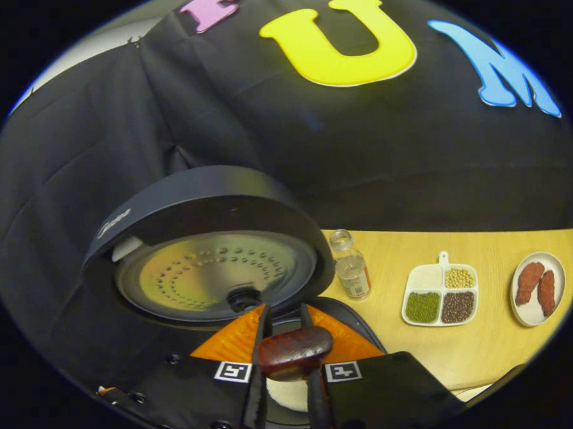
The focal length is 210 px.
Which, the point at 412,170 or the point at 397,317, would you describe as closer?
the point at 397,317

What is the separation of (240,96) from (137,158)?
0.637 metres

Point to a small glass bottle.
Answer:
[350, 265]

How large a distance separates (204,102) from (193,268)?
68.3 centimetres

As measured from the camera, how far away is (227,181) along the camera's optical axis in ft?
0.340

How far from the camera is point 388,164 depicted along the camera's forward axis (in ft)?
1.384

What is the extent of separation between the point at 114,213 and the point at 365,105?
464 millimetres

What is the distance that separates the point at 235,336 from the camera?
0.289ft

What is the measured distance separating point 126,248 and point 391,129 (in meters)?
0.481

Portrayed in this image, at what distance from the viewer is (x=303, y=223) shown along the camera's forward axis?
5.06 inches

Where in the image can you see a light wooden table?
(490,351)

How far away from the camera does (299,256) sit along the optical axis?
0.625 ft

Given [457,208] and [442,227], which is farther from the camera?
[442,227]

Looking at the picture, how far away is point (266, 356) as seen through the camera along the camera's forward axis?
65mm

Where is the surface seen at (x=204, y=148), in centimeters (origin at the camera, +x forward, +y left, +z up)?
(69.8, 31.0, 28.9)

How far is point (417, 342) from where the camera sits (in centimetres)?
24.1

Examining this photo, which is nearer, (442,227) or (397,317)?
(397,317)

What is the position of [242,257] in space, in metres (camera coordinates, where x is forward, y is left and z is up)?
(0.169, 0.038, -0.042)

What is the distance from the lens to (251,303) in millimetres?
211
